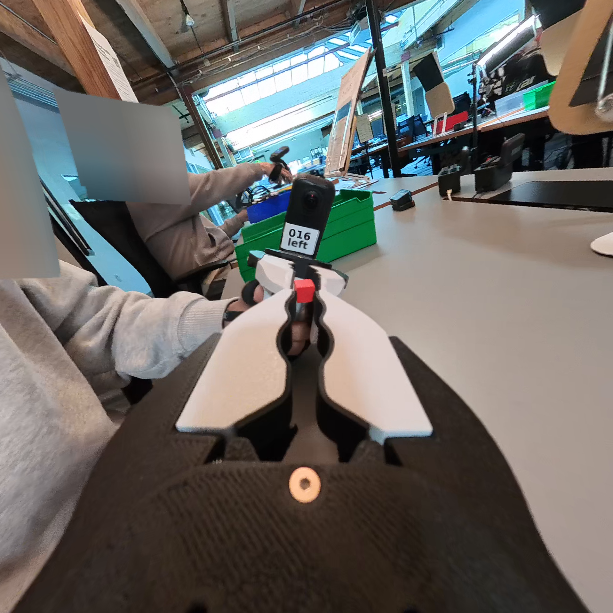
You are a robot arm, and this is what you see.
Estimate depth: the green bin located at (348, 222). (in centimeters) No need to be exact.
Depth: 50cm.
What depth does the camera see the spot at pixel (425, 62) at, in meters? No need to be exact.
That's 2.10m.
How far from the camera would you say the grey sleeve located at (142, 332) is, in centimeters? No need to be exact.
Around 35cm.
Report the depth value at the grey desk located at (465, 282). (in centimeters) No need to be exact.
32cm from the camera.
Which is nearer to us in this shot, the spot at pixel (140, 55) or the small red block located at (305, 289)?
The small red block located at (305, 289) is nearer.
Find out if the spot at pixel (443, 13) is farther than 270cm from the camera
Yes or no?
yes
